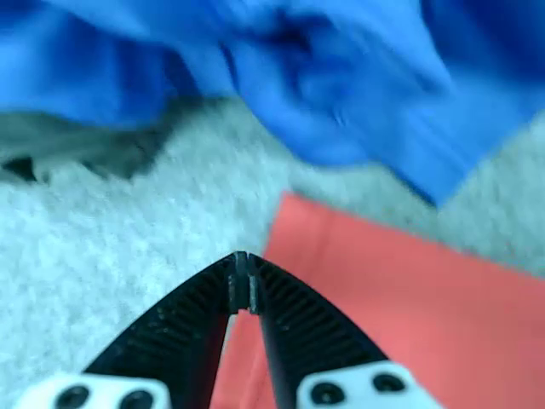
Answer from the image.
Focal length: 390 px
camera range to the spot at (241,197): 0.14 metres.
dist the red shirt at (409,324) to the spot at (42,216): 0.14 metres.
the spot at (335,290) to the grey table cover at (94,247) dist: 0.09 metres.
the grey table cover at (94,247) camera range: 0.14 metres.
